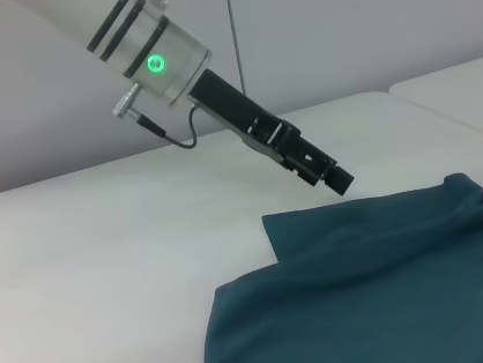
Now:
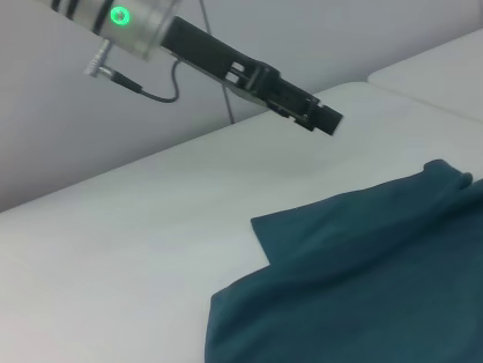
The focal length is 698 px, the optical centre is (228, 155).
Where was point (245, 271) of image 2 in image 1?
[253, 266]
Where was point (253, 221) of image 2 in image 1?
[264, 218]
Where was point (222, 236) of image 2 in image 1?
[231, 231]
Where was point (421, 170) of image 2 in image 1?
[441, 183]
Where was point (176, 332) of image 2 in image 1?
[176, 321]
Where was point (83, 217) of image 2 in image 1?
[91, 201]
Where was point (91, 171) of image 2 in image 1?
[103, 157]
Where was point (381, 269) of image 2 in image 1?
[393, 277]
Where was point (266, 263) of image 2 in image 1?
[274, 260]
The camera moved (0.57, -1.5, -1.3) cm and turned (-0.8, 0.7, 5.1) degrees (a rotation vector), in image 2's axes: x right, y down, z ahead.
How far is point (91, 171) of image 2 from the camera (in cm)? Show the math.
Same point in image 1: (103, 157)
Lens distortion: small
Corrected for the turn = (103, 157) rotated by (0.8, -0.7, -5.1) degrees = (94, 159)
Shift in y = 159 - 171 = -12 px
Pixels from centre = 159 - 155 = 4 px
Depth = (focal length × move down - pixels from centre × move ahead) / shift = (698 × (-1.5) - 4 × (-1.3)) / (-12) = (-1047 - (-5.2)) / (-12) = -1041.8 / (-12) = 86.8 cm
